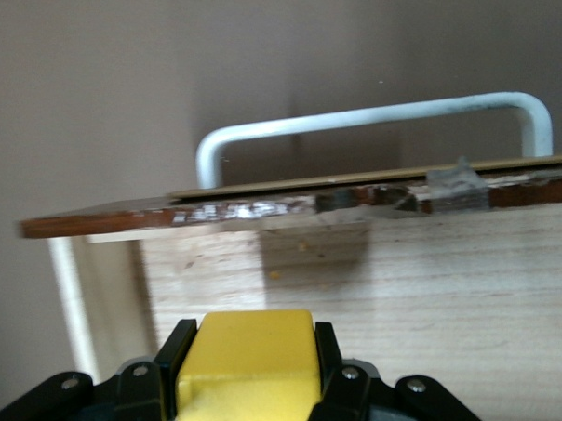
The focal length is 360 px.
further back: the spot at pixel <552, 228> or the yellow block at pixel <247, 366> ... the spot at pixel <552, 228>
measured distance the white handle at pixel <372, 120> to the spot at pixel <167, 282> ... 16.3 centimetres
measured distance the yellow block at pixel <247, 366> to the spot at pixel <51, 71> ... 34.8 centimetres
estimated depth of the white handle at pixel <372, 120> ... 17.6 centimetres
